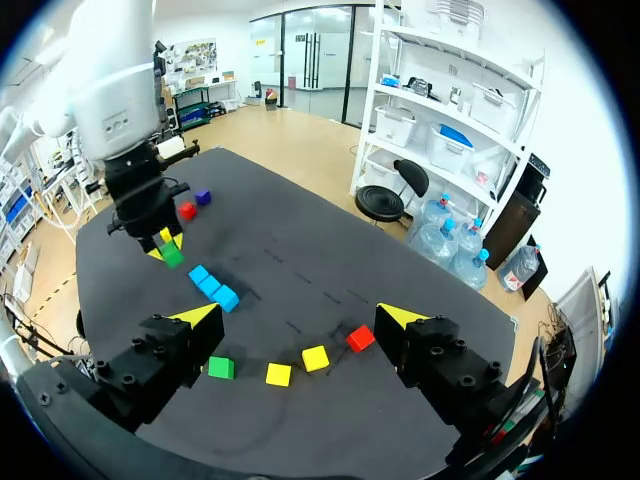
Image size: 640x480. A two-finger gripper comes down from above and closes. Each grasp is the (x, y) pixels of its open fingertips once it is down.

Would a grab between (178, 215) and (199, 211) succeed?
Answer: Yes

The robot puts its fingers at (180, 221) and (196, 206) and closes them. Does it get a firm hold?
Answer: Yes

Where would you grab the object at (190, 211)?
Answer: [[178, 218], [199, 208]]

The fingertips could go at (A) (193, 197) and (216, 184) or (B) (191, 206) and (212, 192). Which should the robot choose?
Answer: B

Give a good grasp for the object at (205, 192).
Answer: [[191, 207], [215, 192]]

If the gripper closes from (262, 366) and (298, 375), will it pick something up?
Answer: Yes

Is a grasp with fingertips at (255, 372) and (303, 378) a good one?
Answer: Yes

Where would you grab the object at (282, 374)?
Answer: [[261, 373], [297, 378]]

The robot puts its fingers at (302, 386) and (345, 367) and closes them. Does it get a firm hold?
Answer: No

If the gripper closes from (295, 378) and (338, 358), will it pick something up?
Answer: Yes

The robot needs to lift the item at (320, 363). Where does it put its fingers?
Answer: [[296, 364], [331, 356]]

